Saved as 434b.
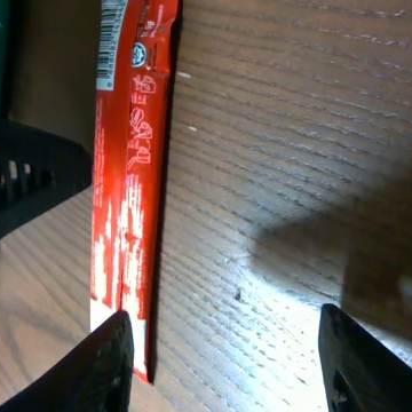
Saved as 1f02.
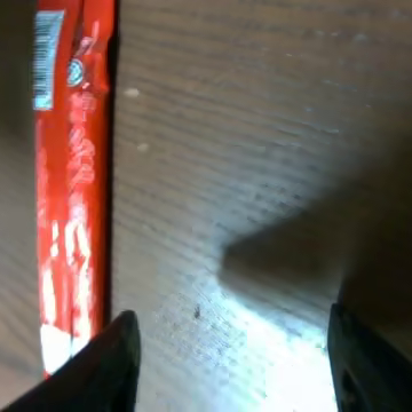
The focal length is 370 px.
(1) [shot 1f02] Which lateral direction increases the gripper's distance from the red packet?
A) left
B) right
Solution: B)
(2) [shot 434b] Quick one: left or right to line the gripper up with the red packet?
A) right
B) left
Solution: B)
